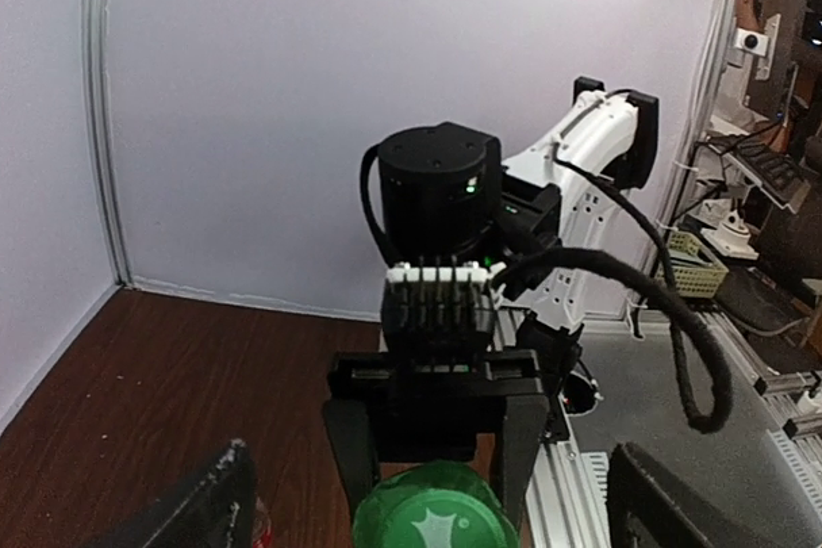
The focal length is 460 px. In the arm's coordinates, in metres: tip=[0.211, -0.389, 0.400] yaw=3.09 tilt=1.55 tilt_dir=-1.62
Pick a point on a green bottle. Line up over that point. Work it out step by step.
Green bottle: at (437, 504)
Where the gripper would land: (419, 541)
Gap right in the image ≈ 0.005 m
Gap up in the image ≈ 0.014 m
Image right, in the arm's axes = (cos(yaw), sin(yaw)) = (cos(3.09), sin(3.09)) = (-0.999, 0.052)
Image up, in the arm's axes = (-sin(yaw), cos(yaw)) = (-0.052, -0.999)
Move = gap right * image right + gap up * image up = 0.005 * (-0.999, 0.052) + 0.014 * (-0.052, -0.999) = (-0.006, -0.014) m
Goal = tip + move = (0.211, -0.389) + (-0.006, -0.014) = (0.205, -0.403) m
Distance to move = sqrt((-0.006)^2 + (-0.014)^2) = 0.015 m
Already lined up (within 0.02 m)? 0.015 < 0.02, so yes
